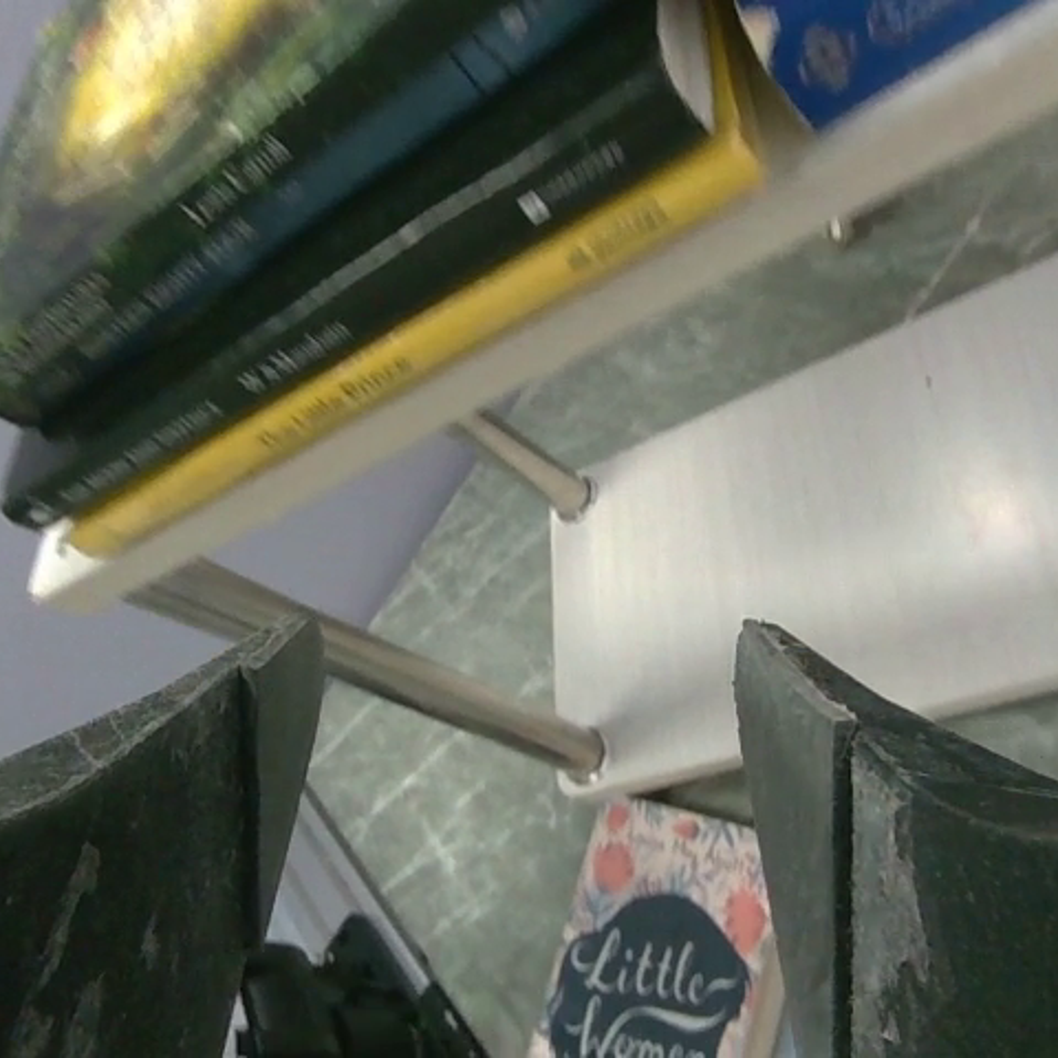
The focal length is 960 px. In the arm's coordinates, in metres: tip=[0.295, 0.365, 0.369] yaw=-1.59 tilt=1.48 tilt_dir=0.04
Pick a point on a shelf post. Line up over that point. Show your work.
Shelf post: at (206, 596)
Where the gripper would land: (1032, 938)
Offset right in the image: about -0.185 m
Offset up in the image: about 0.094 m
Image right, in the arm's axes = (cos(yaw), sin(yaw)) = (cos(-1.59), sin(-1.59)) = (-0.019, -1.000)
Image up, in the arm's axes = (-sin(yaw), cos(yaw)) = (1.000, -0.019)
Move = offset right * image right + offset up * image up = -0.185 * (-0.019, -1.000) + 0.094 * (1.000, -0.019) = (0.098, 0.183) m
New position = tip + move = (0.295, 0.365) + (0.098, 0.183) = (0.393, 0.548) m
Length of the move = sqrt(0.098^2 + 0.183^2) = 0.208 m
Lined up to begin with (within 0.02 m)? 0.208 >= 0.02, so no
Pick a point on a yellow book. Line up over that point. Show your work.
Yellow book: at (719, 175)
Where the gripper would land: (1032, 938)
Offset right in the image: about 0.045 m, after correcting for the viewing angle (in raw pixels, the point is left of the landing spot)
Offset up in the image: about 0.076 m
Image right, in the arm's axes = (cos(yaw), sin(yaw)) = (cos(-1.59), sin(-1.59)) = (-0.019, -1.000)
Image up, in the arm's axes = (-sin(yaw), cos(yaw)) = (1.000, -0.019)
Move = offset right * image right + offset up * image up = 0.045 * (-0.019, -1.000) + 0.076 * (1.000, -0.019) = (0.075, -0.046) m
New position = tip + move = (0.295, 0.365) + (0.075, -0.046) = (0.370, 0.319) m
Length of the move = sqrt(0.075^2 + (-0.046)^2) = 0.088 m
Lined up to begin with (within 0.02 m)? 0.088 >= 0.02, so no
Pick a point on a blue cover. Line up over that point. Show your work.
Blue cover: at (836, 45)
Where the gripper would land: (1032, 938)
Offset right in the image: about 0.069 m, after correcting for the viewing angle (in raw pixels, the point is left of the landing spot)
Offset up in the image: about 0.085 m
Image right, in the arm's axes = (cos(yaw), sin(yaw)) = (cos(-1.59), sin(-1.59)) = (-0.019, -1.000)
Image up, in the arm's axes = (-sin(yaw), cos(yaw)) = (1.000, -0.019)
Move = offset right * image right + offset up * image up = 0.069 * (-0.019, -1.000) + 0.085 * (1.000, -0.019) = (0.084, -0.071) m
New position = tip + move = (0.295, 0.365) + (0.084, -0.071) = (0.379, 0.294) m
Length of the move = sqrt(0.084^2 + (-0.071)^2) = 0.110 m
Lined up to begin with (within 0.02 m)? 0.110 >= 0.02, so no
